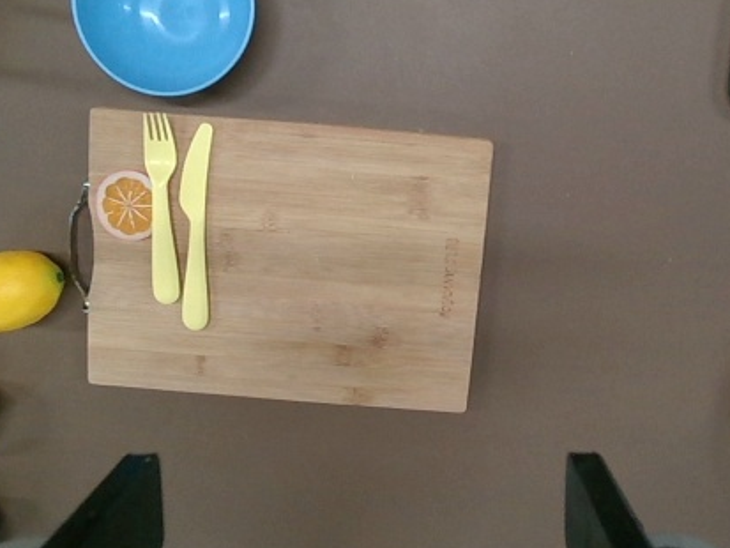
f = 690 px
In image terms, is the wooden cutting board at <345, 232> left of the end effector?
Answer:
yep
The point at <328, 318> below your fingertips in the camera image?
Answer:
nope
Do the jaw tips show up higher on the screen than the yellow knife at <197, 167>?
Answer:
nope
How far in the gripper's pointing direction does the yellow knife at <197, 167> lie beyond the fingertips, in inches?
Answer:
about 15.7 inches
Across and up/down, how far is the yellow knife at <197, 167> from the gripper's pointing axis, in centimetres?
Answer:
left: 16.2 centimetres, up: 6.2 centimetres
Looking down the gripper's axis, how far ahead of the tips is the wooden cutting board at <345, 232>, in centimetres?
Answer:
about 40.6 centimetres
